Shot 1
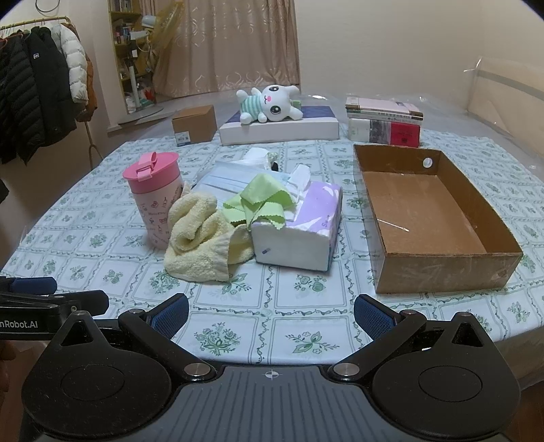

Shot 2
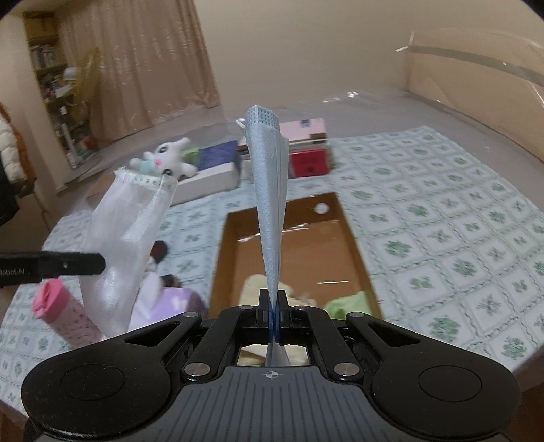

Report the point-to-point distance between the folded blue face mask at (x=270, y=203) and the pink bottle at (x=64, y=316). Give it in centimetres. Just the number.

44.3

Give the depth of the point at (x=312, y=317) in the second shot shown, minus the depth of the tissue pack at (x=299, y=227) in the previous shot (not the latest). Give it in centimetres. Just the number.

-19.8

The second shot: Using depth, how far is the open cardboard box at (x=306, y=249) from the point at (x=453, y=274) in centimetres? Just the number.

27.0

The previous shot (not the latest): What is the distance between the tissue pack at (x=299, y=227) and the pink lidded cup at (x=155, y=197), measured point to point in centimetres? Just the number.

21.1

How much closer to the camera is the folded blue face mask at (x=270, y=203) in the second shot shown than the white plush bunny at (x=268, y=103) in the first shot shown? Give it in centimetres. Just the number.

55.2

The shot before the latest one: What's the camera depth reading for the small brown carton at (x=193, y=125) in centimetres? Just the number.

76.0

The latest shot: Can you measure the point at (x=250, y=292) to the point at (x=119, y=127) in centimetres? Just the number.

237.0

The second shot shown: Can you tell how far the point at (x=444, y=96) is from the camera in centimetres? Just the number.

100.5

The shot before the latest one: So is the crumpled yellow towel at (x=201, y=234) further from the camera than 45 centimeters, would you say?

no

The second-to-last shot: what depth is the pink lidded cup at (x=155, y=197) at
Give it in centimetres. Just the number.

33.8

